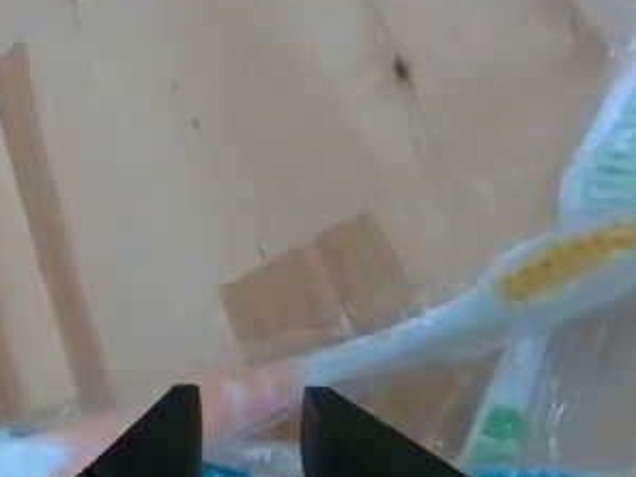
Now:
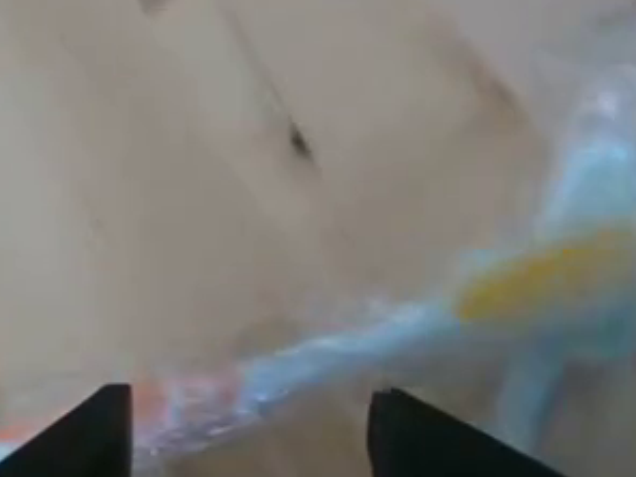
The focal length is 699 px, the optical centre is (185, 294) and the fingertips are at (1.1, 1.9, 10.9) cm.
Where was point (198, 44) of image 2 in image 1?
out of view
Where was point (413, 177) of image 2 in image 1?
[502, 103]
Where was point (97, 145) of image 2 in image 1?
[201, 58]
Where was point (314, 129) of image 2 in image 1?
[416, 59]
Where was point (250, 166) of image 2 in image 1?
[351, 89]
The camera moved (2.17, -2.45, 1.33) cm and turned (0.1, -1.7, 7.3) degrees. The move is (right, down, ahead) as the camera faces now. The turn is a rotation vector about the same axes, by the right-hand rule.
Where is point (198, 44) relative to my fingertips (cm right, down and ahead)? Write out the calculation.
In image 1: out of view, so can't triangulate
Depth by eye ≈ 14.9 cm
Right of the camera = (x - centre x) · depth / focal length = (198 - 185) · 14.9 / 699 = 0.3 cm
Down from the camera = (y - centre y) · depth / focal length = (44 - 294) · 14.9 / 699 = -5.3 cm
Offset = (right, down, depth) - fingertips = (0.3, -5.3, 14.9) - (1.1, 1.9, 10.9) = (-0.8, -7.2, 4.0) cm
Would the fingertips close on that exact spot? no
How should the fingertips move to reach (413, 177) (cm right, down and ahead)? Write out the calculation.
In image 1: (502, 103)
Lens distortion: small
Corrected for the turn = (502, 103) rotated by (-0.1, 1.7, -7.3) degrees = (500, 61)
Parallax in y = 61 - 177 = -116 px
Pixels from centre = 61 - 294 = -233 px
Depth = (focal length · move down - pixels from centre · move ahead) / parallax = (699 · (-2.45) - (-233) · 1.33) / (-116) = (-1712.55 - (-309.89)) / (-116) = -1402.66 / (-116) = 12.1 cm
Right of the camera = (x - centre x) · depth / focal length = (413 - 185) · 12.1 / 699 = 3.9 cm
Down from the camera = (y - centre y) · depth / focal length = (177 - 294) · 12.1 / 699 = -2.0 cm
Offset = (right, down, depth) - fingertips = (3.9, -2.0, 12.1) - (1.1, 1.9, 10.9) = (2.8, -3.9, 1.2) cm
Would the fingertips close on that exact spot? no
